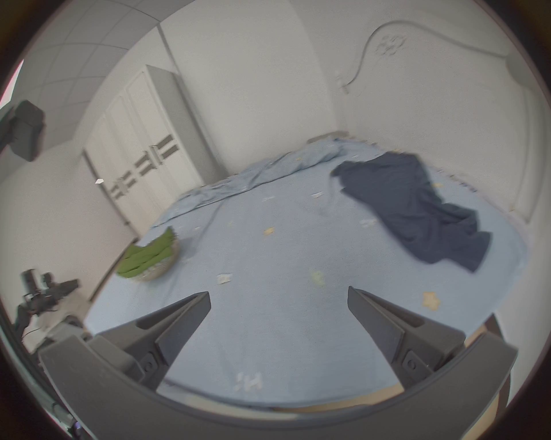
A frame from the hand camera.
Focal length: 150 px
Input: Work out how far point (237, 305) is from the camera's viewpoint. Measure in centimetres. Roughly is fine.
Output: 30 cm
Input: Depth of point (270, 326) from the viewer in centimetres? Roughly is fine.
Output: 24 cm
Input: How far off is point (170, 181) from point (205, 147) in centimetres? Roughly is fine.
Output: 62 cm
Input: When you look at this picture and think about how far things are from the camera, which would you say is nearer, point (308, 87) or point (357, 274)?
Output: point (357, 274)
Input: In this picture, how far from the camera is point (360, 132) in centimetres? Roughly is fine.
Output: 97 cm
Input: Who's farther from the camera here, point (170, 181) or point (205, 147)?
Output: point (205, 147)
